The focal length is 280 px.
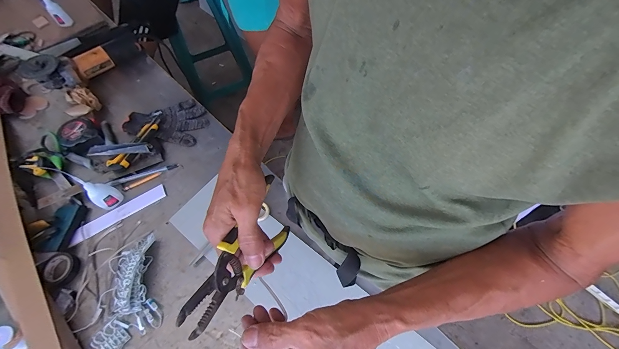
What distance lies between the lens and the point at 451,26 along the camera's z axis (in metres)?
0.163

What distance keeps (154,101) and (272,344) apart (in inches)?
27.30

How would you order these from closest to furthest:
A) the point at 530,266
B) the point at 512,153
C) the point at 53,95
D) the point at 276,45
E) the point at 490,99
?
the point at 490,99
the point at 512,153
the point at 530,266
the point at 276,45
the point at 53,95

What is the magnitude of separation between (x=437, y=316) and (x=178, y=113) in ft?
2.282

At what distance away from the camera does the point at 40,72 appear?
676mm

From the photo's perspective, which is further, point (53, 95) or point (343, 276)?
point (53, 95)

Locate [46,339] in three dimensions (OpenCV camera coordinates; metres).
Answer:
(-0.432, 0.271, 0.458)

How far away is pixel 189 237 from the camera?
22.89 inches

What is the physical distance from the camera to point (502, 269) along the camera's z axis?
283 millimetres

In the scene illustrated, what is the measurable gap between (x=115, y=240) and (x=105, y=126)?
11.75 inches

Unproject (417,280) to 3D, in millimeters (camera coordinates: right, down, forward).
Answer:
(118, 115, 302)

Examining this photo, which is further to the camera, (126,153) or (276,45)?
(126,153)

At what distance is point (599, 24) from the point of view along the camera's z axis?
0.129m

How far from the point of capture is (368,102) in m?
0.257

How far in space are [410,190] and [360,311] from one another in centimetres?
12.9

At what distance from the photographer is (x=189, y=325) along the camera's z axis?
0.482 metres

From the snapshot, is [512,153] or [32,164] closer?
[512,153]

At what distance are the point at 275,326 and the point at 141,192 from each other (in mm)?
497

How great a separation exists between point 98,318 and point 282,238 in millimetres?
396

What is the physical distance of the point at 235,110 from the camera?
1576mm

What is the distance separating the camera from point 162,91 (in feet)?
2.459

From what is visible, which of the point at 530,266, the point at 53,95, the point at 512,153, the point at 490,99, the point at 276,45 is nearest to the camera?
the point at 490,99

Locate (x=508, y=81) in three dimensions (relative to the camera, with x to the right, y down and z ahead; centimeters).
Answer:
(11.7, -5.4, 16.3)
